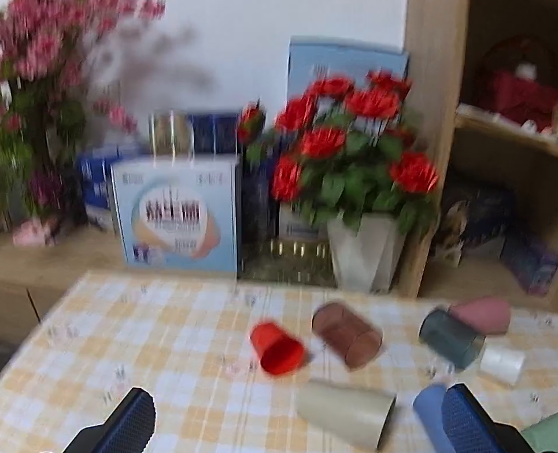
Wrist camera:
### Is it the case that the surface at (x=343, y=18) lies farther from the camera than the surface at (x=193, y=343)?
Yes

### What depth would a depth sensor at the camera report for the surface at (x=72, y=227)? Roughly is fine.
Close to 98 centimetres.

### Which one is closer up, the surface at (x=106, y=442) or the surface at (x=268, y=184)?
The surface at (x=106, y=442) is nearer the lens.

### I'd like to know the distance between the surface at (x=343, y=18) and the surface at (x=106, y=442). Roughly is fine.
Roughly 97 centimetres in a straight line.

### Does the surface at (x=284, y=77) fall at a range of less than 40 centimetres from the camera?
No

### How far does the surface at (x=207, y=145) lie from the point of view of this shot? Roughly is fine.
Approximately 79 centimetres.

### How far from the surface at (x=207, y=145) is the surface at (x=72, y=227)? Roughly is fine.
Roughly 55 centimetres.

